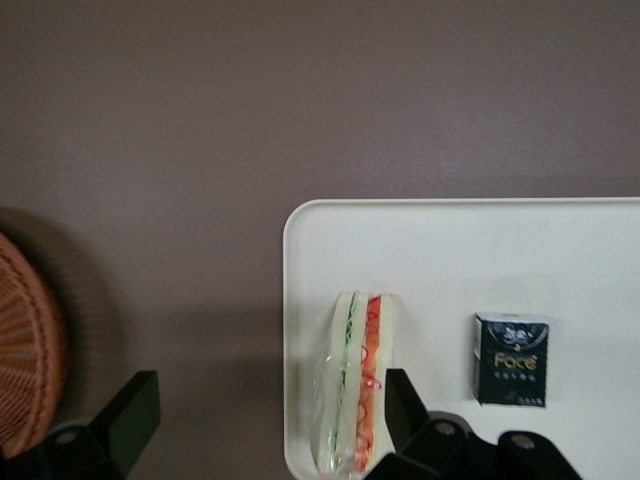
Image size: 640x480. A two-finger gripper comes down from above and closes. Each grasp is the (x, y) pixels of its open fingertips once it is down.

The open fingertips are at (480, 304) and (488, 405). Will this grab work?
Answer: Yes

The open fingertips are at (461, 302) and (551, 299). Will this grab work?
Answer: No

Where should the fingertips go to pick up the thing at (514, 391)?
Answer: [[460, 354], [549, 358]]

